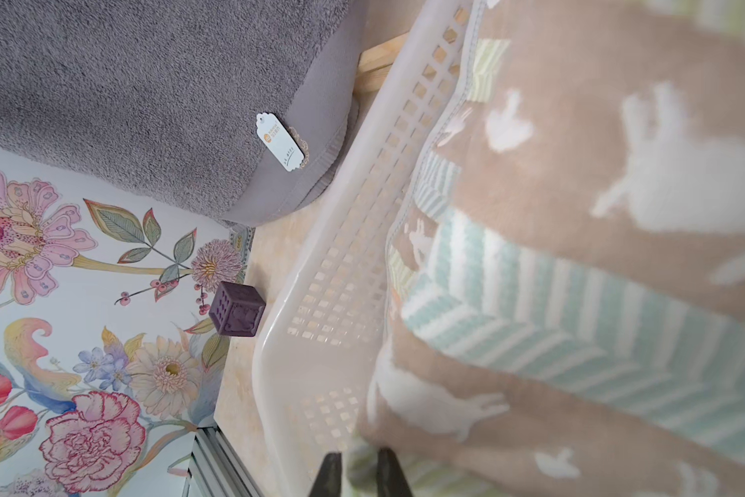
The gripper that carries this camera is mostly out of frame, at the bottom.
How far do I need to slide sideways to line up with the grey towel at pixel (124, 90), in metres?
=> 0.239 metres to the left.
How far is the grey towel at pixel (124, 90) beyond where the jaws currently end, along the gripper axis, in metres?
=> 0.319 metres or so.
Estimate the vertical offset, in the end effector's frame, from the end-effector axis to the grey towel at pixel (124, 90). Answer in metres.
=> You'd move 0.101 metres up.
